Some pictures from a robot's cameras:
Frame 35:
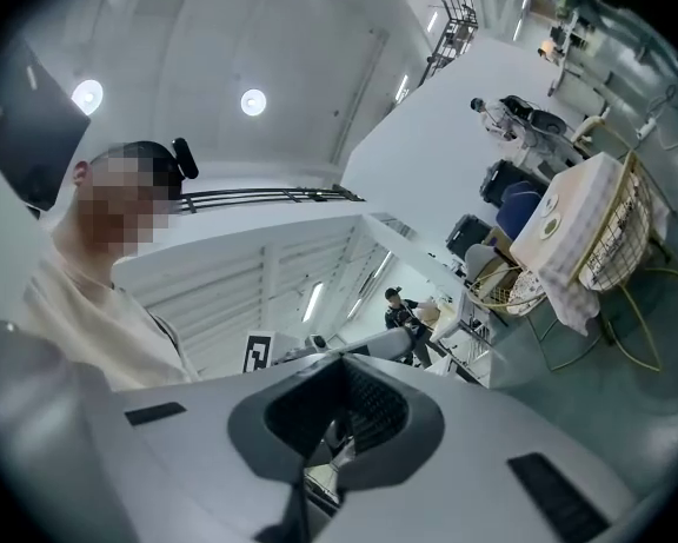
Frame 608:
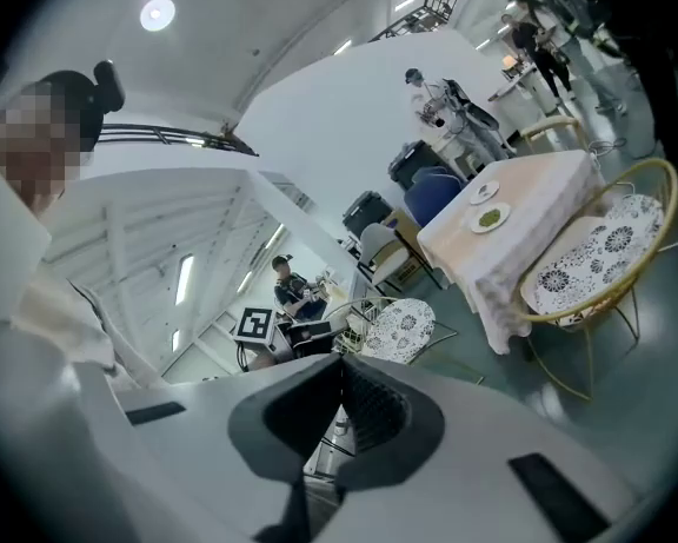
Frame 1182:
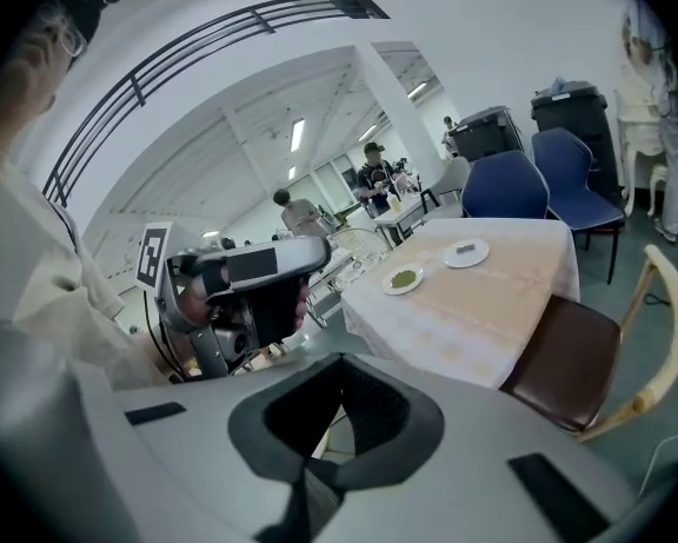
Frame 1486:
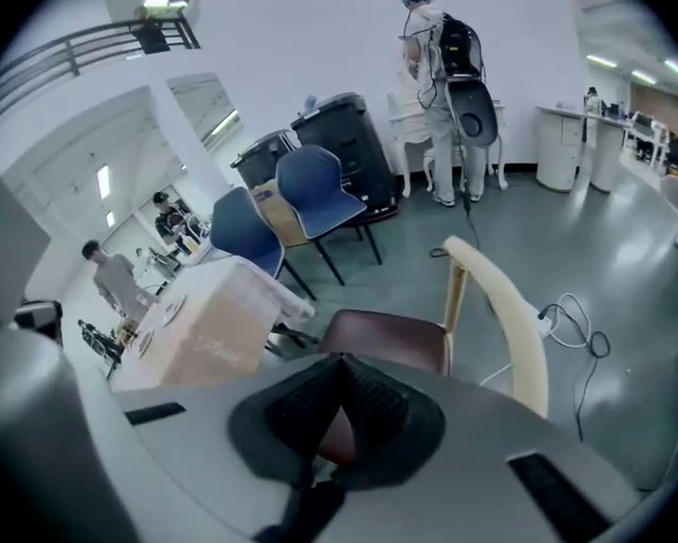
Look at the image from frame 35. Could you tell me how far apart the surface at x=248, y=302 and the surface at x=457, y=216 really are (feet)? 12 ft
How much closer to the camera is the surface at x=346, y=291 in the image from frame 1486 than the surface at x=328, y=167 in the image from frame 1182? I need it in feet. 11 ft
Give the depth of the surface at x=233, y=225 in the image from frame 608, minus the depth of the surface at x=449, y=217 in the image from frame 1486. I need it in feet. 5 ft
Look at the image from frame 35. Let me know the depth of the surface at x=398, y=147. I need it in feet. 9 ft
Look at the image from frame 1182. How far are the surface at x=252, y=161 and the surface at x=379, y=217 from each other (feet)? 8 ft
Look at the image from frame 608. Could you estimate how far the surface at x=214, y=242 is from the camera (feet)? 9 ft
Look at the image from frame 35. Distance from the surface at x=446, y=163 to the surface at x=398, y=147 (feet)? 3 ft
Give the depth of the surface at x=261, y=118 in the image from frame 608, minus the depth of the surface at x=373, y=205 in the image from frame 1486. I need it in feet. 3 ft
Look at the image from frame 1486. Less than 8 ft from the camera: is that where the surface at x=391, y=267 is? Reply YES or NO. YES
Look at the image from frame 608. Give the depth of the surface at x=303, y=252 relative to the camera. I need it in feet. 16 ft
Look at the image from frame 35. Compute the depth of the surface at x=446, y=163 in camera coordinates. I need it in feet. 8 ft
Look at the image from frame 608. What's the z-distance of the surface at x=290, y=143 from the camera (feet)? 8 ft
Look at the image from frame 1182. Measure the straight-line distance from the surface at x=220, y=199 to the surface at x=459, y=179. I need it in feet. 14 ft
